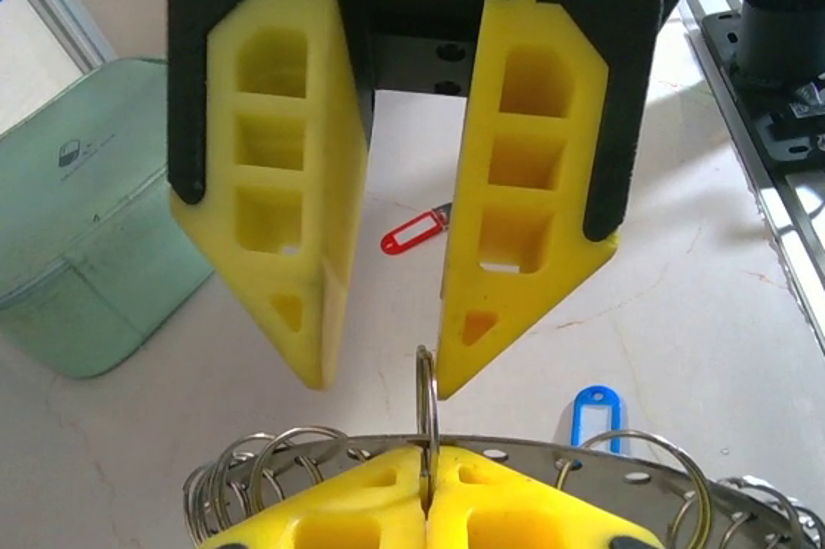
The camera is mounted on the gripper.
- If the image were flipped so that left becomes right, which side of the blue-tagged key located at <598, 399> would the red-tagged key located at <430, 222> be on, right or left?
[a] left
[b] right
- [b]
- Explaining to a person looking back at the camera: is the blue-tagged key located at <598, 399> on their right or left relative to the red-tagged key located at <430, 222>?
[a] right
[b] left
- [b]
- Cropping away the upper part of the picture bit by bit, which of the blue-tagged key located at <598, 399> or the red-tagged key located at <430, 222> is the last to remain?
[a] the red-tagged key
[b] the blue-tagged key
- [b]
